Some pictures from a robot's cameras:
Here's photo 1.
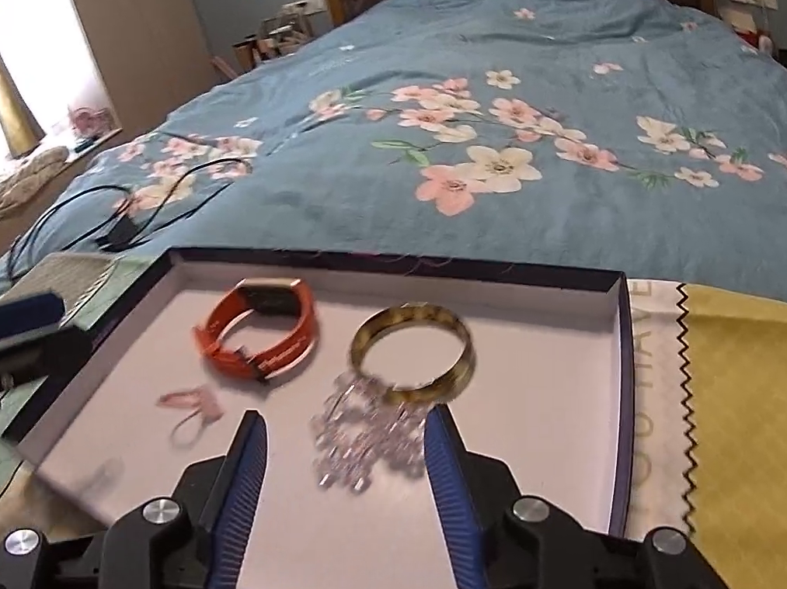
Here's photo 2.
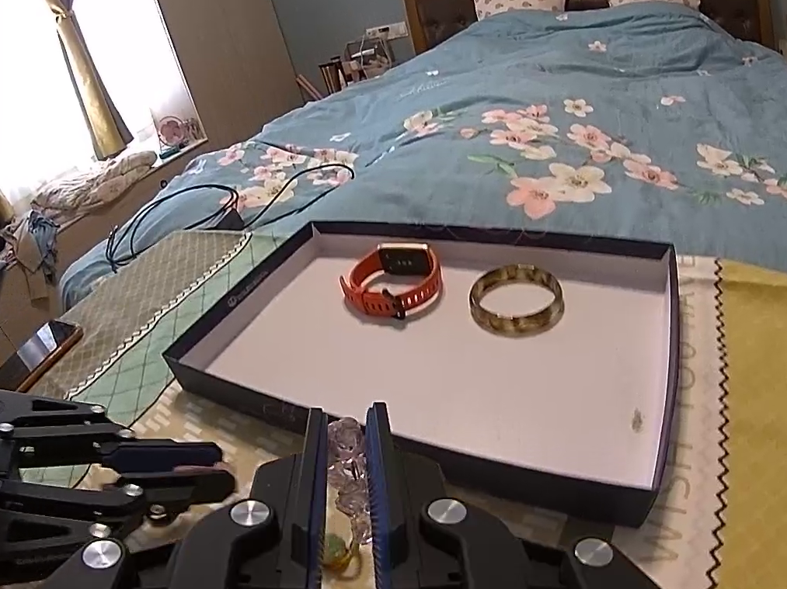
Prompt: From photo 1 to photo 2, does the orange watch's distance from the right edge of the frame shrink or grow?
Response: shrink

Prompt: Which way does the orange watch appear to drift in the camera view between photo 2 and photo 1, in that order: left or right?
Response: left

